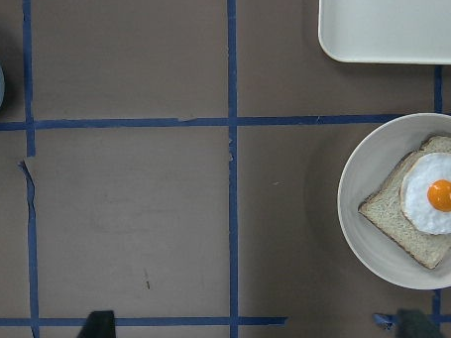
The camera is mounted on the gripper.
how far and which way, in camera directions (left/right, up/down, forward/back), is the egg-topped slice @ (441, 190) from the plate @ (401, 136)?
=> right by 36 mm, down by 61 mm and back by 20 mm
Would the bread @ (427, 249) need to move right or left in this photo to end up aligned with the gripper?
=> left
Take the bread @ (427, 249) as the reference point: in the frame, is the plate @ (401, 136) up or down from it?
=> up
